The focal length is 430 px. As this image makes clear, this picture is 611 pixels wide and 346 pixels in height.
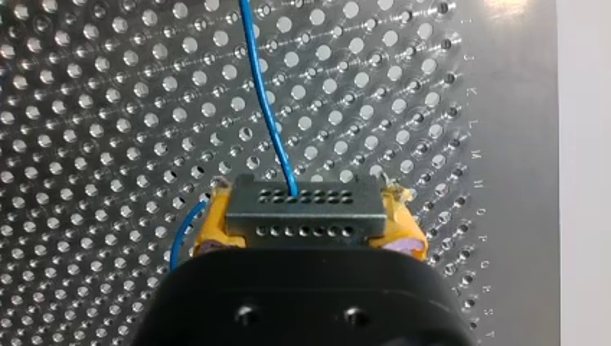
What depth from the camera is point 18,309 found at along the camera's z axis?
0.378 metres

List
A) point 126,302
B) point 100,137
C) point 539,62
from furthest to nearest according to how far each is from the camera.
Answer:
point 126,302, point 100,137, point 539,62

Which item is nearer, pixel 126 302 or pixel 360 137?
pixel 360 137

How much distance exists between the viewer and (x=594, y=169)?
0.321 meters

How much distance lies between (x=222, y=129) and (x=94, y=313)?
208 mm

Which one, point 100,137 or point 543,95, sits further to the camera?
point 100,137

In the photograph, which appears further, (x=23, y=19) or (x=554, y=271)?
(x=554, y=271)

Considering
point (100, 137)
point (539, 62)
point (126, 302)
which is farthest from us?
point (126, 302)

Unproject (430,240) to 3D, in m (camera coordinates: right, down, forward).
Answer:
(0.093, 0.042, 0.329)

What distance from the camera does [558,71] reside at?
0.923 ft

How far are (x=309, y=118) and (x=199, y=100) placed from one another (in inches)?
3.09

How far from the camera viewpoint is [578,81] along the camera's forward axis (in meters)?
0.298

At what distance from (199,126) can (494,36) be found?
20.7 centimetres

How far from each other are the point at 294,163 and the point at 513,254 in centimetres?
17.8

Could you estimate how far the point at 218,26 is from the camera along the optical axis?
0.950 ft

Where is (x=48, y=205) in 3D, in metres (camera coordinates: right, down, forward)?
(-0.202, 0.016, 0.340)

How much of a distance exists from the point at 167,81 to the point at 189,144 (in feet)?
0.153

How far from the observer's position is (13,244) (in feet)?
1.153

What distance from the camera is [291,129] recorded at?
0.308 metres

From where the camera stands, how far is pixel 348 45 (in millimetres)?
286

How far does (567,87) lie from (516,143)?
52mm

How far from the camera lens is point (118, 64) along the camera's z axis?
0.980 ft

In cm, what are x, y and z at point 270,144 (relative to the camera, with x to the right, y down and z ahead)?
(-2.7, -2.9, 31.5)
